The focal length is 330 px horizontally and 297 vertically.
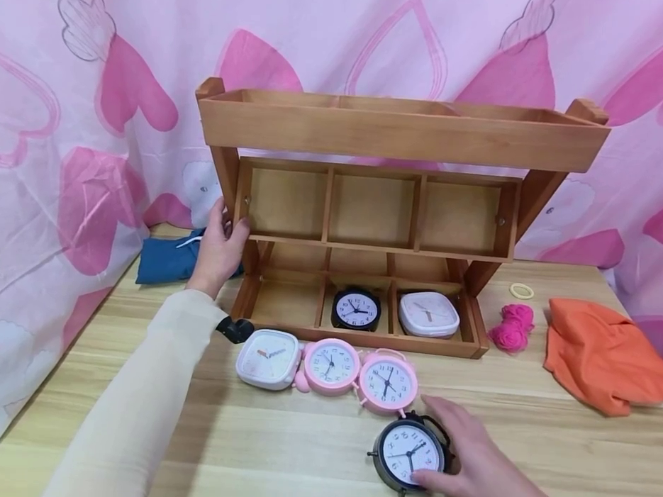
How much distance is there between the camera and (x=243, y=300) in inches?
22.53

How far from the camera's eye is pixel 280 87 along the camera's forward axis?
1.665 ft

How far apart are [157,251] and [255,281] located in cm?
20.5

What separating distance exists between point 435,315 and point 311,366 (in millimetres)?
234

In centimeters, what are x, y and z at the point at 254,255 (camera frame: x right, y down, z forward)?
(-14.4, 1.5, 61.4)

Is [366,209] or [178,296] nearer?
[178,296]

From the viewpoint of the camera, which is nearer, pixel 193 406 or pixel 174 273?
pixel 193 406

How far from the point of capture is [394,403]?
1.571 feet

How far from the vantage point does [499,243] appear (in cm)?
49.8

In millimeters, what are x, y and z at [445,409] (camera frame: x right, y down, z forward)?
(144, 226, 422)

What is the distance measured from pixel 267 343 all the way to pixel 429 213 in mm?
342

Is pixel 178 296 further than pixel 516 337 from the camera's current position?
No

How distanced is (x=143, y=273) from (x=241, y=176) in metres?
0.310

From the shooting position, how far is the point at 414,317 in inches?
22.54

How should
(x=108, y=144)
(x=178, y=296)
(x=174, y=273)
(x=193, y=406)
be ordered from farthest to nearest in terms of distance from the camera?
(x=174, y=273)
(x=108, y=144)
(x=193, y=406)
(x=178, y=296)

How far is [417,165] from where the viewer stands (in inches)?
23.55

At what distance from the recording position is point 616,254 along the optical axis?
0.722m

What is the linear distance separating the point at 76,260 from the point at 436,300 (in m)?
0.617

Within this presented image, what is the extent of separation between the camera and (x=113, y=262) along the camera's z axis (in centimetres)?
60.6

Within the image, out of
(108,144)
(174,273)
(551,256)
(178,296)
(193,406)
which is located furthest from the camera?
(551,256)

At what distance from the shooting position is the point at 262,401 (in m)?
0.494

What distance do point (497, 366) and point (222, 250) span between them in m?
0.501

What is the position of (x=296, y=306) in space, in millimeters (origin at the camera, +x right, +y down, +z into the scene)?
(-65, 119, 615)
